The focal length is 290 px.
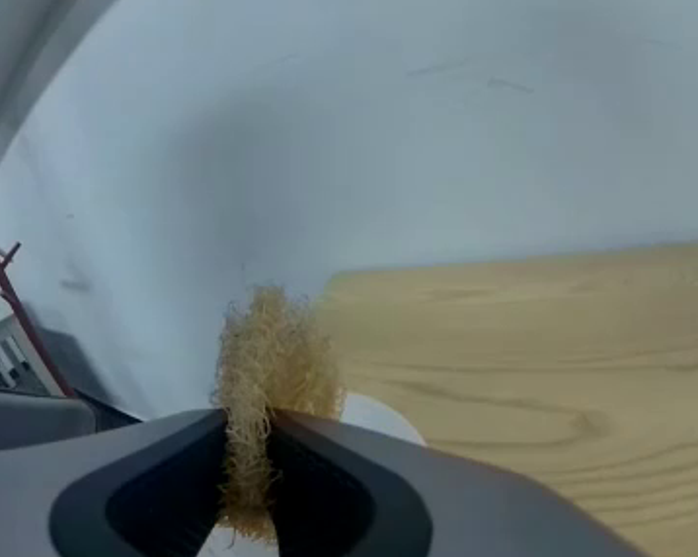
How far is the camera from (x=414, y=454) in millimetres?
79

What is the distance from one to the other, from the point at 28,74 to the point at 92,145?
354 mm

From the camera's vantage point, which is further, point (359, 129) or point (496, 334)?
point (359, 129)

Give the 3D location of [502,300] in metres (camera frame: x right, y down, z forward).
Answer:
(0.151, 0.022, 0.295)

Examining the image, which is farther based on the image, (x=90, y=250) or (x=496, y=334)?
(x=90, y=250)

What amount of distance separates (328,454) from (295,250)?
377mm

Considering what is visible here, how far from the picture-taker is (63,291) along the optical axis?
70.3 cm

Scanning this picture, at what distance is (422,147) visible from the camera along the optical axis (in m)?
0.338

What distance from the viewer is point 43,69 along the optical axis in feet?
1.121

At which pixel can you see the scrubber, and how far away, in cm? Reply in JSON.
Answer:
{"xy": [260, 392], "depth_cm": 9.9}

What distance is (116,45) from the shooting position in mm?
317

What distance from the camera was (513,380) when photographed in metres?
0.205

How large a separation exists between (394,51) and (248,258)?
35.7 cm

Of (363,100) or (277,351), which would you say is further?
(363,100)

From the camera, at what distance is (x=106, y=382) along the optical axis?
2.986 feet

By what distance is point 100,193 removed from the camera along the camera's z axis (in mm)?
471

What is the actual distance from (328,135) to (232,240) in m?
0.228

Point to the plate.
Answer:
(373, 417)

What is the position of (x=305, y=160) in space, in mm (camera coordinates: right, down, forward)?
(-52, -156, 372)
